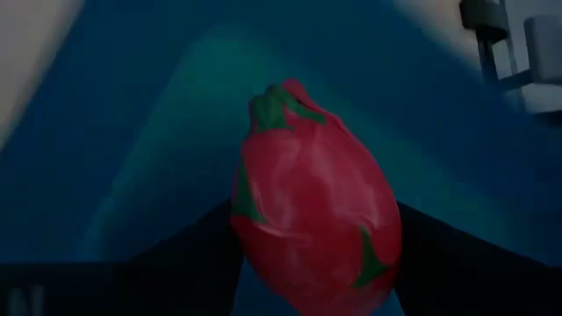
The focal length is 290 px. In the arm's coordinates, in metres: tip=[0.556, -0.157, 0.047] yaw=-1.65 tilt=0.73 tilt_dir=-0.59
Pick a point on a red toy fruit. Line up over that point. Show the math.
Red toy fruit: at (312, 229)
Going straight down, the gripper lands at: (309, 210)
Gap right in the picture: about -0.016 m
Gap up in the picture: about -0.008 m
Picture right, in the arm's axes = (cos(yaw), sin(yaw)) = (cos(-1.65), sin(-1.65)) = (-0.079, -0.997)
Picture up, in the arm's axes = (-sin(yaw), cos(yaw)) = (0.997, -0.079)
Move = gap right * picture right + gap up * picture up = -0.016 * (-0.079, -0.997) + (-0.008) * (0.997, -0.079) = (-0.007, 0.017) m
New position = tip + move = (0.556, -0.157) + (-0.007, 0.017) = (0.549, -0.140) m
Distance to move = sqrt((-0.007)^2 + 0.017^2) = 0.018 m
Lined up to begin with (within 0.02 m)? 0.018 < 0.02, so yes
